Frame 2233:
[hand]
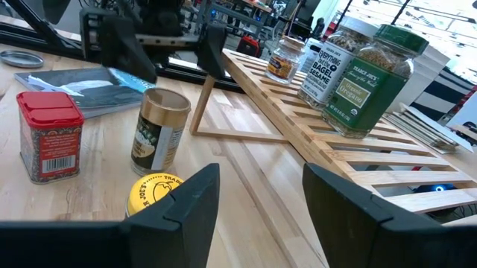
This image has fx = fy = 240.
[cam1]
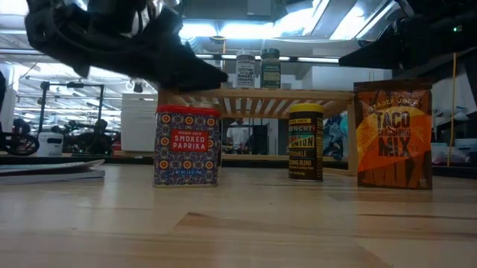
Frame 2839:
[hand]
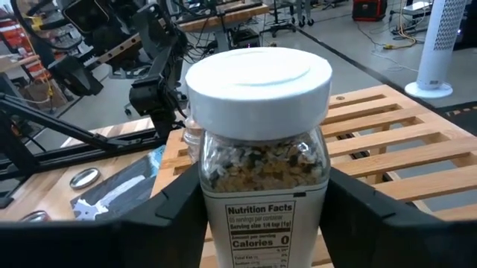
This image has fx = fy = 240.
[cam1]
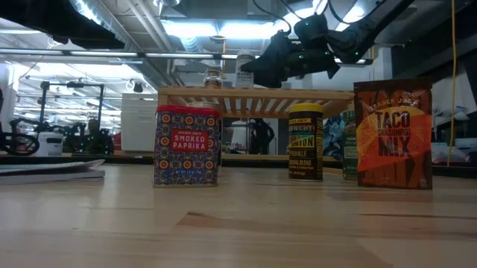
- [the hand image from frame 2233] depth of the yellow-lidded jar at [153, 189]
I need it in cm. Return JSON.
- {"value_cm": 17.6}
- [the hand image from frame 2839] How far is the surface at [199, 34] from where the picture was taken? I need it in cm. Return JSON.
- {"value_cm": 198.2}
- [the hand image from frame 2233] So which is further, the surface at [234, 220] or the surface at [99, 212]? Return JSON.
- {"value": "surface at [234, 220]"}
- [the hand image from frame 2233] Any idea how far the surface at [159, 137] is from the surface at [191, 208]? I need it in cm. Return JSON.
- {"value_cm": 24.9}
